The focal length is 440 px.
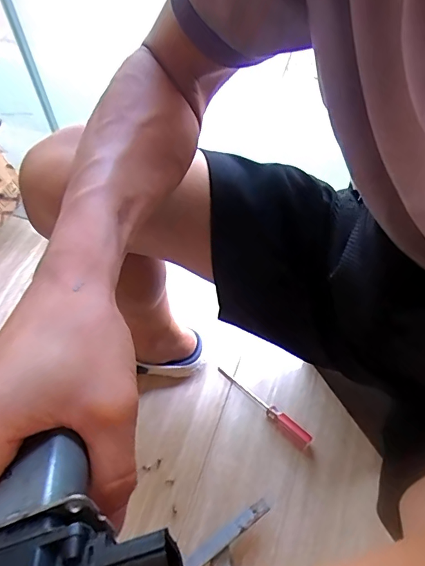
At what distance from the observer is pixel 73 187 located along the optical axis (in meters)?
0.27

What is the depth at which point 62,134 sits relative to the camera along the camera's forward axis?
14.77 inches

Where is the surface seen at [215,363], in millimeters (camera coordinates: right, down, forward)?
(5, 140, 769)

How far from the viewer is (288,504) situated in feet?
2.12

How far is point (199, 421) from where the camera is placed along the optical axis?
72.2 cm

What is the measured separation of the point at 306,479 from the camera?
664 millimetres

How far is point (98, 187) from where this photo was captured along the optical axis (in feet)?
0.86

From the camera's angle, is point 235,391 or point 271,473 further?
point 235,391

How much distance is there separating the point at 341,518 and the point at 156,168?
1.872 feet

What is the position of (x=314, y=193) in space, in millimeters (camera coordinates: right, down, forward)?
(107, -94, 460)

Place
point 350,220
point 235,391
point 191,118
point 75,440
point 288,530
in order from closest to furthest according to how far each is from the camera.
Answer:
point 75,440, point 191,118, point 350,220, point 288,530, point 235,391

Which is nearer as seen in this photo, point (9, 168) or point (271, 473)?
point (271, 473)

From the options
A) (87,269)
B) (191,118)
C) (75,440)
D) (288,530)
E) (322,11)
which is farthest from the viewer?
(288,530)

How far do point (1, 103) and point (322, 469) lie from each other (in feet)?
3.12

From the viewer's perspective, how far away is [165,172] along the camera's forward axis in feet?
1.06

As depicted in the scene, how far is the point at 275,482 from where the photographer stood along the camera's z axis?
2.175 ft

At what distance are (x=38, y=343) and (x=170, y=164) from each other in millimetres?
183

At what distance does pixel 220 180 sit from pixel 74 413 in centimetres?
29.1

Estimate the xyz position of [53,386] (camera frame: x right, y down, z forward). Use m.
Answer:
(-0.068, 0.044, 0.187)

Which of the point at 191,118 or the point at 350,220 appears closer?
the point at 191,118

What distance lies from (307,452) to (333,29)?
1.966ft

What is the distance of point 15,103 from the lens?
98.5cm

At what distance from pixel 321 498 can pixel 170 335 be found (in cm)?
32.8
